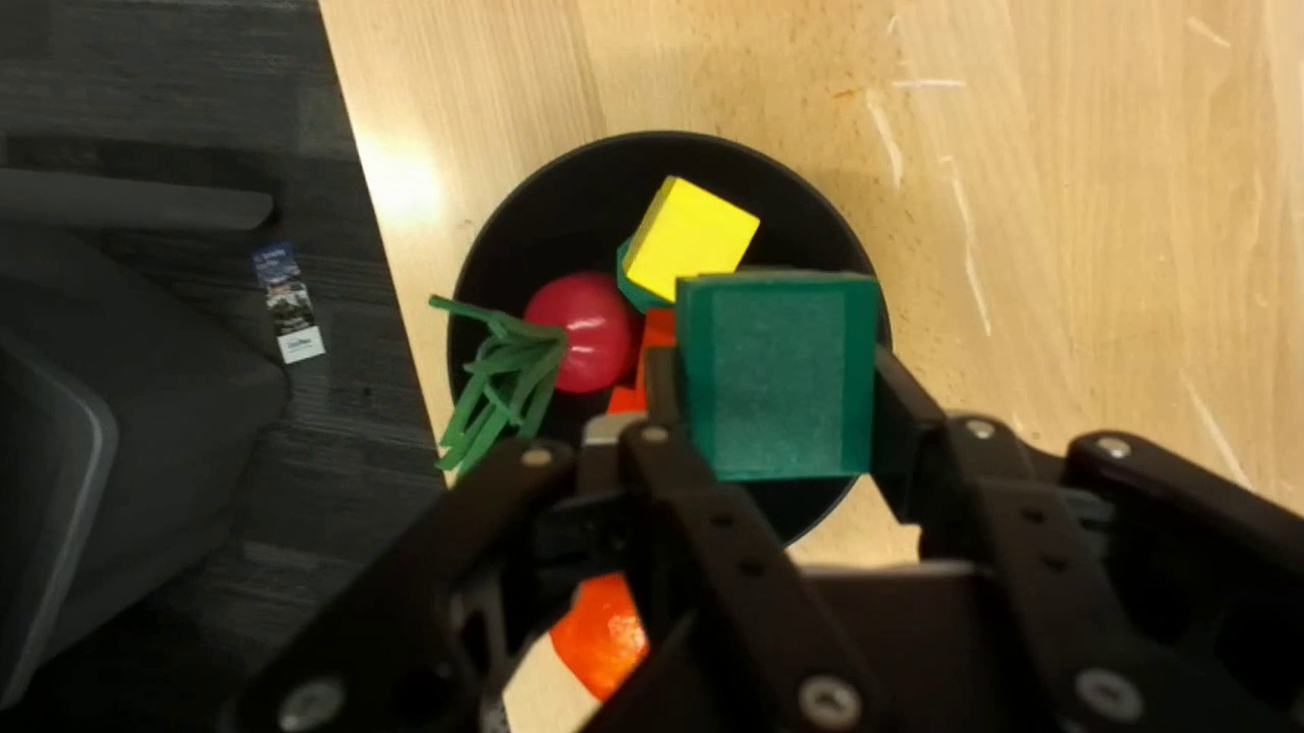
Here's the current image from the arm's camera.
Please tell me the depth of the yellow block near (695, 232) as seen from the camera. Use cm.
26.5 cm.
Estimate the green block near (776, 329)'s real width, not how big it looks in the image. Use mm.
39 mm.
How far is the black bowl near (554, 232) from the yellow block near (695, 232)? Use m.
0.079 m.
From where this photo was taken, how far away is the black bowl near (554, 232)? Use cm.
31.9 cm.
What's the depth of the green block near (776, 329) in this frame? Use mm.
148 mm.
